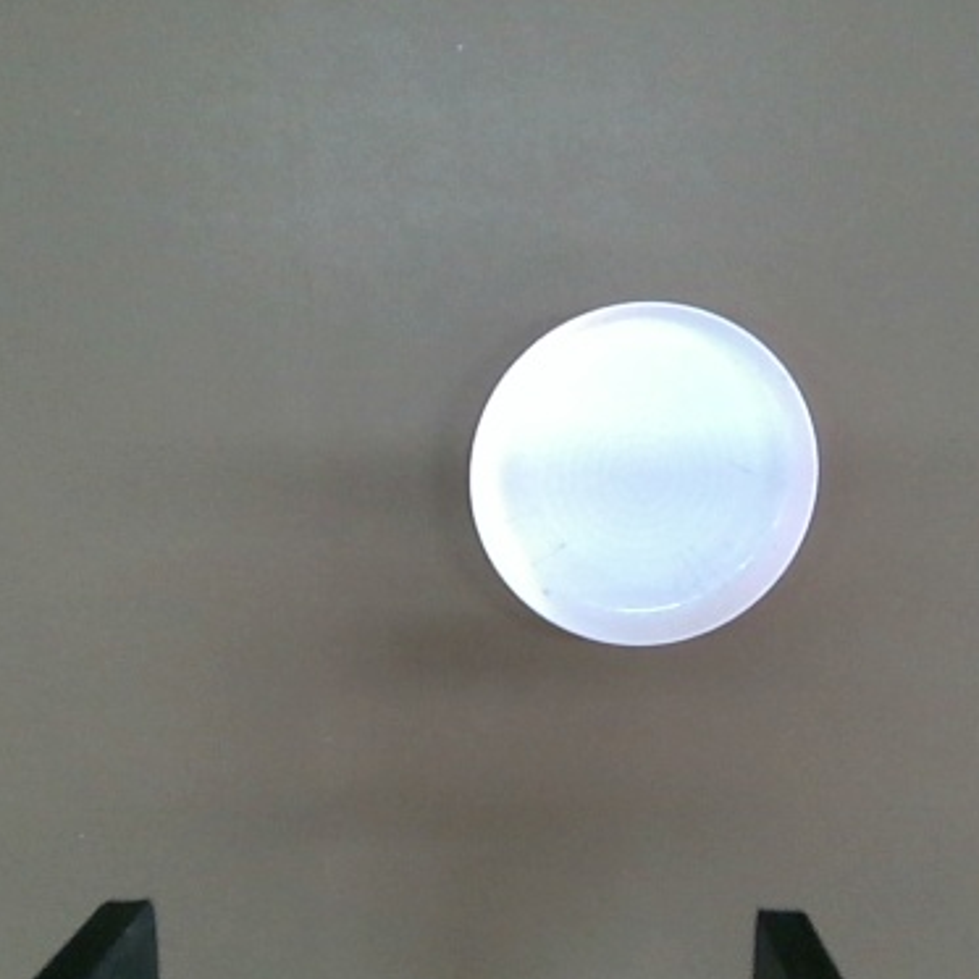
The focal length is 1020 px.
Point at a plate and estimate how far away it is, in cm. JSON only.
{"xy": [644, 442], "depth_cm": 54.6}
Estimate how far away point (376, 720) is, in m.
0.591
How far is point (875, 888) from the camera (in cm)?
62.4
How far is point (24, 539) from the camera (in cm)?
56.0
